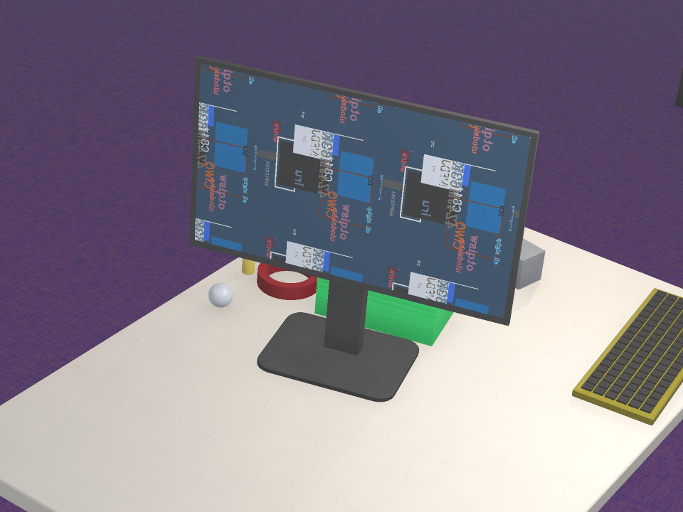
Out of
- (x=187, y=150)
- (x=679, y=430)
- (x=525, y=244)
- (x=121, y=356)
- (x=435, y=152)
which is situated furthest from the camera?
(x=187, y=150)

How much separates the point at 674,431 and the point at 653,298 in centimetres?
115.1

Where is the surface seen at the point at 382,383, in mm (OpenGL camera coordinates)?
(61, -192, -2424)

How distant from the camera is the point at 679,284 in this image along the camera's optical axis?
432.1cm

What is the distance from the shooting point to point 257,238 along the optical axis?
7.977 ft

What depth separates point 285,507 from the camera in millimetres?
2178

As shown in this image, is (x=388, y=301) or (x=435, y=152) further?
(x=388, y=301)

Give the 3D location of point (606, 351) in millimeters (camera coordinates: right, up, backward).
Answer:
(416, -150, -2537)

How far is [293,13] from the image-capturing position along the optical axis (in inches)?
224.96

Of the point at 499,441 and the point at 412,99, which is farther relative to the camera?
the point at 412,99

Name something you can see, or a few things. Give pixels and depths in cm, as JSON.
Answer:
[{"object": "ball", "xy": [220, 294], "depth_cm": 256.2}]

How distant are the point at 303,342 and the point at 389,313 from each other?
0.146 m

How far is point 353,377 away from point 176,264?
1.847 m

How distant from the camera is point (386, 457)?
2288 mm

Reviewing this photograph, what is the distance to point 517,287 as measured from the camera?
2702 mm

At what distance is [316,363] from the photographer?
2.457 m

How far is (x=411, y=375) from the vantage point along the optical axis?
2.466 m

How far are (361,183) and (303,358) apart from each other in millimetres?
310
